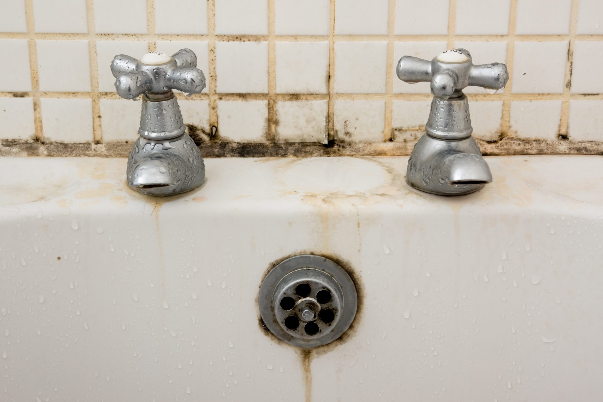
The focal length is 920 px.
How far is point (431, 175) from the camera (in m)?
0.614
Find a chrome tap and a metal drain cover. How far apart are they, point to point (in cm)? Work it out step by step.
Chrome tap: pixel (449, 122), depth ≈ 61.5 cm
Metal drain cover: pixel (308, 300), depth ≈ 61.6 cm
Offset in the image plane ≈ 15.1 cm
Depth offset = 61.6 − 61.5 = 0.1 cm
Distance = √(offset in the image plane² + depth offset²) = √(15.1² + 0.1²) = 15.1 cm
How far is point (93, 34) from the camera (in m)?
0.679
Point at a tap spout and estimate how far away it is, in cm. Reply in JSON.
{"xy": [465, 169], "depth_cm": 58.3}
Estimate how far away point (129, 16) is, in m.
0.676
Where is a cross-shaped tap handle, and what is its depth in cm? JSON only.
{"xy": [452, 73], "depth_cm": 57.9}
